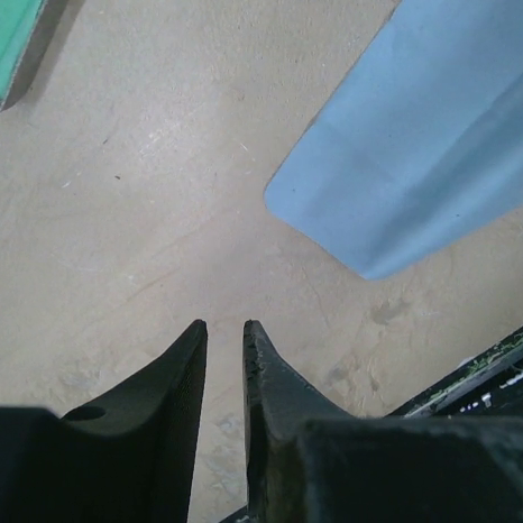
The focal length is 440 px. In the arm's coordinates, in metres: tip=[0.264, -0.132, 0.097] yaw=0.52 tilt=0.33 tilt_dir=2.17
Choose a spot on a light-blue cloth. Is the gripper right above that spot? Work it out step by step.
Light-blue cloth: at (473, 97)
Where the gripper would land: (237, 224)
Offset right in the image ~ 0.104 m
Offset up in the image ~ 0.064 m
Image right, in the arm's axes = (cos(yaw), sin(yaw)) = (cos(0.52), sin(0.52)) = (0.868, 0.497)
Image up, in the arm's axes = (-sin(yaw), cos(yaw)) = (-0.497, 0.868)
Move = offset right * image right + offset up * image up = 0.104 * (0.868, 0.497) + 0.064 * (-0.497, 0.868) = (0.058, 0.107) m
New position = tip + move = (0.264, -0.132) + (0.058, 0.107) = (0.322, -0.025) m
Length of the move = sqrt(0.058**2 + 0.107**2) = 0.122 m
Lined up (within 0.02 m)? 0.122 >= 0.02, so no
